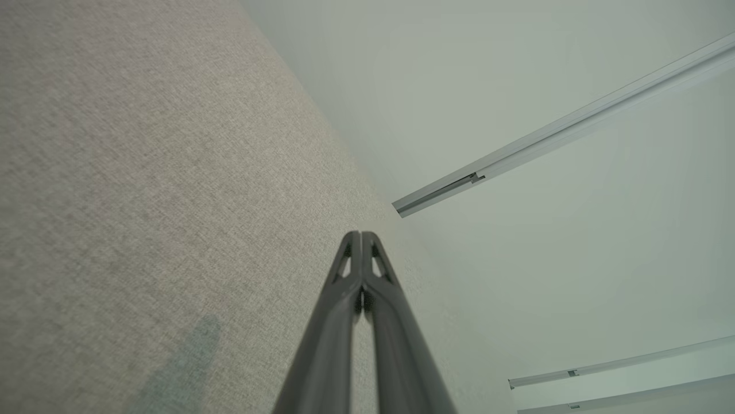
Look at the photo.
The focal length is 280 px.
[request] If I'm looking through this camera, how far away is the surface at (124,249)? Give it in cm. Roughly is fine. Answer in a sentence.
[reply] From where the picture was taken, the surface at (124,249) is about 12 cm away.
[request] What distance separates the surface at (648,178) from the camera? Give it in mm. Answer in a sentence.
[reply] From the viewpoint of this photo, the surface at (648,178) is 625 mm away.
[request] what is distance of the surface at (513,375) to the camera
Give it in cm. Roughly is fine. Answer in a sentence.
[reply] Looking through the camera, the surface at (513,375) is about 116 cm away.
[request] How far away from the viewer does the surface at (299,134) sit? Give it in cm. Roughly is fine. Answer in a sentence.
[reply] The distance between the lens and the surface at (299,134) is 28 cm.
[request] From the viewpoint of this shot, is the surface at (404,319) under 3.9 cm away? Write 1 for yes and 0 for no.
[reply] 0
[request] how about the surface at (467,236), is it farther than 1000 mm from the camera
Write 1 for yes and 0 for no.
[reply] 0
